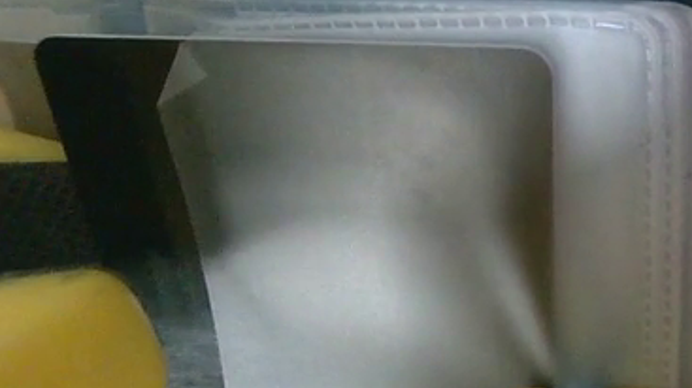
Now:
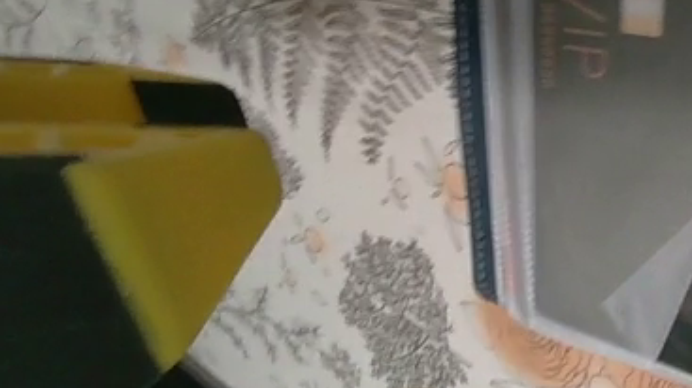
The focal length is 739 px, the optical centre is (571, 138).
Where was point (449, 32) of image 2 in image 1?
out of view
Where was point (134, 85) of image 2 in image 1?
out of view
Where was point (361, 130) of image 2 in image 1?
out of view
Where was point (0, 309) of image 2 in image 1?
out of view
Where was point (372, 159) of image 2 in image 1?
out of view
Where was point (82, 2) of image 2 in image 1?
out of view
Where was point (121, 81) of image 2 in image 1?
out of view
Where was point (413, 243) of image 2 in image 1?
out of view
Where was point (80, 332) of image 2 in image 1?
out of view
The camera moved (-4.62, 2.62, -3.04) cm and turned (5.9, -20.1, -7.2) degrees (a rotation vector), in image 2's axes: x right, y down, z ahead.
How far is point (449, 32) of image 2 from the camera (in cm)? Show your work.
Match in image 1: out of view, so can't triangulate
Depth ≈ 18.7 cm
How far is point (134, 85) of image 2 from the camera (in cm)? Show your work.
Match in image 1: out of view, so can't triangulate
Depth ≈ 15.8 cm
